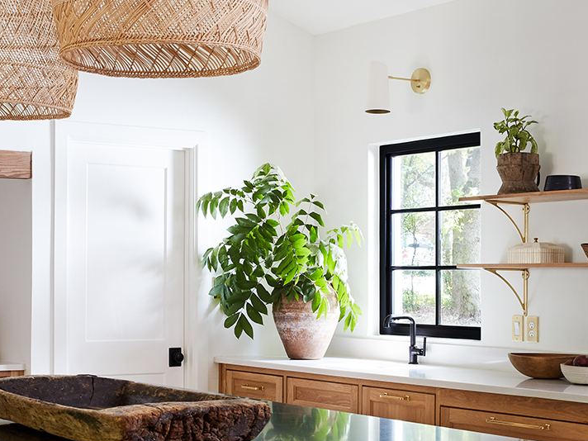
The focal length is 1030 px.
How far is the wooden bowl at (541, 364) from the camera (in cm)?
419.9
